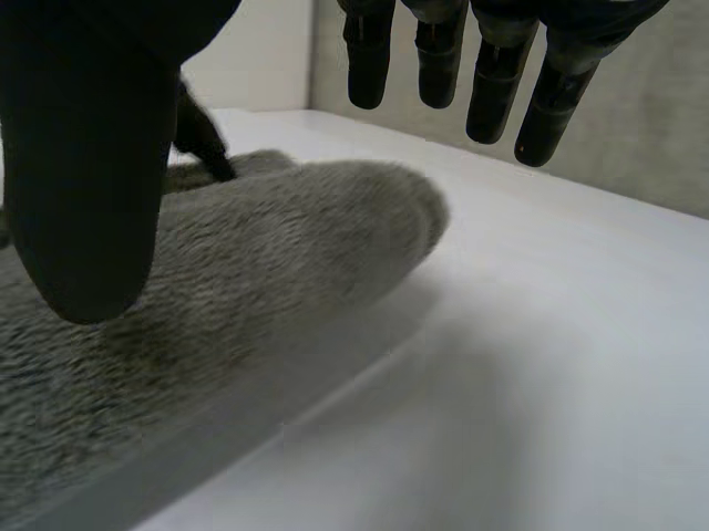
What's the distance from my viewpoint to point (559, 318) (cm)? 26.5cm
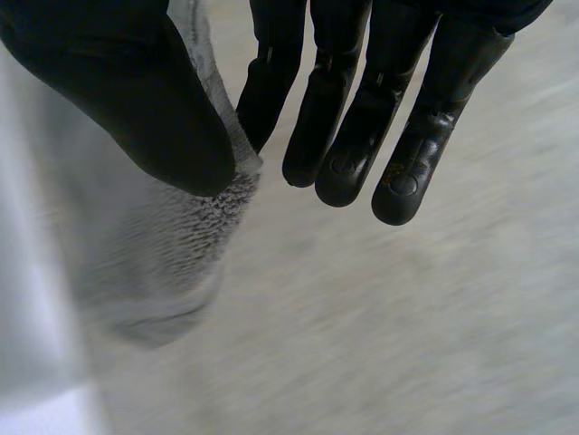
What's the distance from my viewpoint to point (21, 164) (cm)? 57.6cm
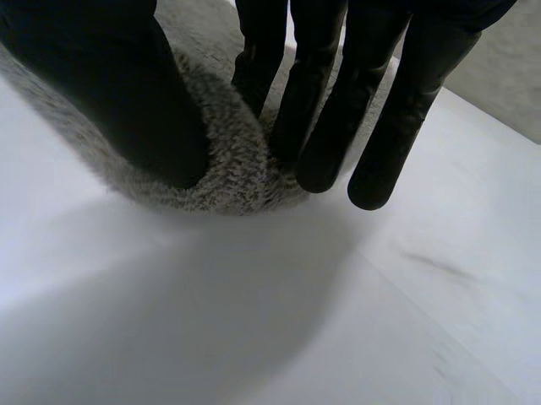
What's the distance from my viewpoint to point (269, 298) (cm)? 11.9cm
